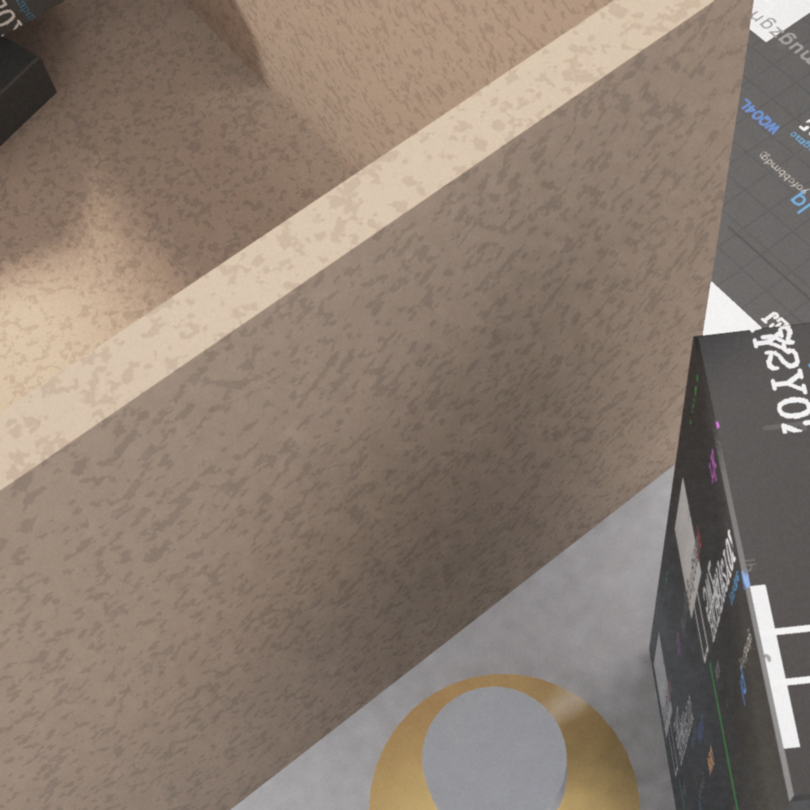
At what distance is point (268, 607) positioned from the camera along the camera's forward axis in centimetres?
34.7

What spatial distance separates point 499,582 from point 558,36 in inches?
7.07

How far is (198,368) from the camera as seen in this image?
25.5cm

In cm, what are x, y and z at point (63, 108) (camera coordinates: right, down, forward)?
(-14.0, -12.2, 57.5)

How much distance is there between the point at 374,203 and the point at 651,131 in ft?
0.237

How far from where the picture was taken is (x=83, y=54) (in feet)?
1.932

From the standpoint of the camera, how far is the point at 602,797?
12.33 inches

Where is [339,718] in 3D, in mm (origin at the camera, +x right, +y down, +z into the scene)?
(-20, 98, 437)

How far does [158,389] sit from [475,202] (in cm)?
7.3

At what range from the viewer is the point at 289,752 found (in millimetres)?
431

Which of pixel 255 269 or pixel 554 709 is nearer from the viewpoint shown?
pixel 255 269

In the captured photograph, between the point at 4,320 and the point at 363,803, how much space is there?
0.229 meters

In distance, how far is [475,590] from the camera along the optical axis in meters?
0.435

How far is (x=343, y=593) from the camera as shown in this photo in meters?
0.370

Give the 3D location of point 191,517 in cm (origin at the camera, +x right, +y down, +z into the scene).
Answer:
(-4.4, 2.3, 29.1)

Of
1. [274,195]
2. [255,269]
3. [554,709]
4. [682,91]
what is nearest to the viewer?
[255,269]

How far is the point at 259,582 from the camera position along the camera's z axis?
334 millimetres

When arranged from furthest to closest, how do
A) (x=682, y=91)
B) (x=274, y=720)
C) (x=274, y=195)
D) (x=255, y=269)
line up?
(x=274, y=195) → (x=274, y=720) → (x=682, y=91) → (x=255, y=269)

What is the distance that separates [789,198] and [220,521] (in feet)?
3.612

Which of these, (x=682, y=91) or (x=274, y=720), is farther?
(x=274, y=720)

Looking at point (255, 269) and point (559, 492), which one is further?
point (559, 492)

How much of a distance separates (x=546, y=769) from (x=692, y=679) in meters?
0.069

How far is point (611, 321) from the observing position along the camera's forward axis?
35.7 centimetres
